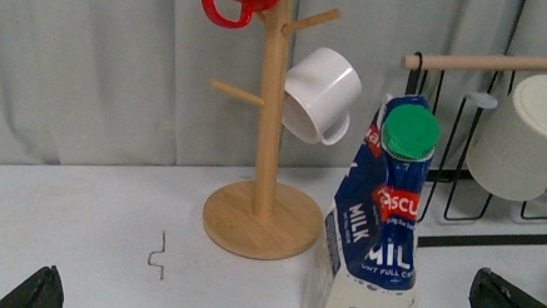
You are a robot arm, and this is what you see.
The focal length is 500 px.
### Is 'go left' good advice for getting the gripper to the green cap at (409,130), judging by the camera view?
no

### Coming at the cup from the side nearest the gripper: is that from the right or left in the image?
left

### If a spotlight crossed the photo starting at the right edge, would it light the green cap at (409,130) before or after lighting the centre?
before

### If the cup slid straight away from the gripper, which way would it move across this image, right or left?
right

